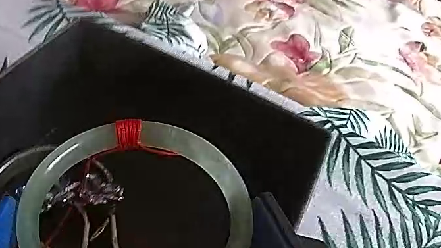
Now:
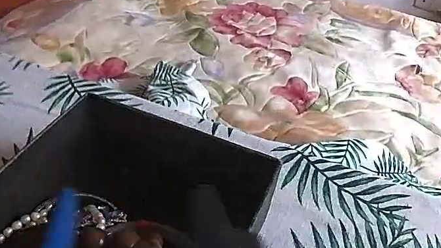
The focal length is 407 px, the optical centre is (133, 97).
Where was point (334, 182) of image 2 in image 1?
[367, 162]
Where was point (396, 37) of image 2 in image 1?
[402, 10]
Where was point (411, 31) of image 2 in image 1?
[418, 7]
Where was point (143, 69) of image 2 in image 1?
[137, 6]
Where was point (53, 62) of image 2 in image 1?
out of view
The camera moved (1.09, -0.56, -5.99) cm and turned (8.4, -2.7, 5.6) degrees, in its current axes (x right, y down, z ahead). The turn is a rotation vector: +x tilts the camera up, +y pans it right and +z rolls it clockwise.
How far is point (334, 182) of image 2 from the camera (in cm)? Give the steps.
Same point in image 1: (367, 162)
Lens distortion: too large to triangulate
Depth by eye ≈ 25.2 cm
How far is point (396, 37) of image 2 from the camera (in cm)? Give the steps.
Same point in image 1: (402, 10)
Lens distortion: too large to triangulate
Depth by eye ≈ 95.4 cm
